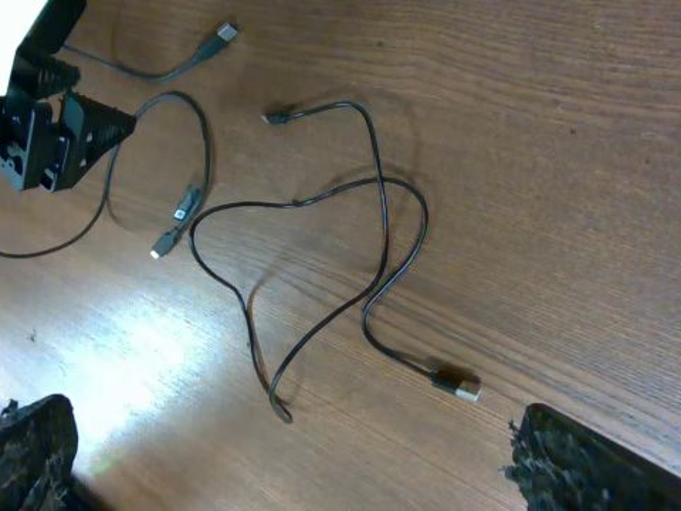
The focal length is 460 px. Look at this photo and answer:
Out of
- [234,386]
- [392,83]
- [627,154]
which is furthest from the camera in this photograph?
[234,386]

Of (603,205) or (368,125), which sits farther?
(368,125)

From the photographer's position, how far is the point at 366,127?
1.085 ft

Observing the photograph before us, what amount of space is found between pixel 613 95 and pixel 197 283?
1.083 ft

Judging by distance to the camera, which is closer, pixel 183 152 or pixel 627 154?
pixel 627 154

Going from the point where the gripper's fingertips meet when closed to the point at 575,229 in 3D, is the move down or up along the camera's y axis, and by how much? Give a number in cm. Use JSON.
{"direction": "up", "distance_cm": 5.0}

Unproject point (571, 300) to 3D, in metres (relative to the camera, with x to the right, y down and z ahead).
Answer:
(0.136, 0.026, 0.284)

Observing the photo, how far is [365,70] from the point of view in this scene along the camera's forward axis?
32.9cm

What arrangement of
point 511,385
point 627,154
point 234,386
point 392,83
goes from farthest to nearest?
point 234,386, point 392,83, point 511,385, point 627,154

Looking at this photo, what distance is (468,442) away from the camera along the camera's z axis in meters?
0.312

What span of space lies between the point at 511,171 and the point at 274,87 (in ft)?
0.620

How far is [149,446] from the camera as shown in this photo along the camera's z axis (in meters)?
0.439

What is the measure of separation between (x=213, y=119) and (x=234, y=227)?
95 mm

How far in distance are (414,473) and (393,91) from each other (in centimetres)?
26.7

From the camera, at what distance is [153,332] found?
1.405 ft

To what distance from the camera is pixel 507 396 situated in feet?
0.988

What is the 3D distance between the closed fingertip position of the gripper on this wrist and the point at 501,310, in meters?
0.233

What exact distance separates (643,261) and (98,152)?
362 mm

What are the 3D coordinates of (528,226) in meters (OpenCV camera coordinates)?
(0.114, -0.018, 0.291)

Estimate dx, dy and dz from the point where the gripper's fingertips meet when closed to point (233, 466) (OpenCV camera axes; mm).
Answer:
(-86, 150, 302)

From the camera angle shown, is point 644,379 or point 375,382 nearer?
point 644,379

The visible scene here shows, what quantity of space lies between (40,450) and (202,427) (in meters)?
0.361

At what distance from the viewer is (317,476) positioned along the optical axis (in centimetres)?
36.2

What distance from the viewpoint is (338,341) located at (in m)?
0.348

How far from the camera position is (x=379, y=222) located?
330mm

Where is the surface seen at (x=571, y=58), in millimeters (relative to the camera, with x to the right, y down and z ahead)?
(133, -114, 278)

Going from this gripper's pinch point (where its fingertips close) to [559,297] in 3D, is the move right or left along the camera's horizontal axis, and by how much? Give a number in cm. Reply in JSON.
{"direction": "right", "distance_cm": 13.9}
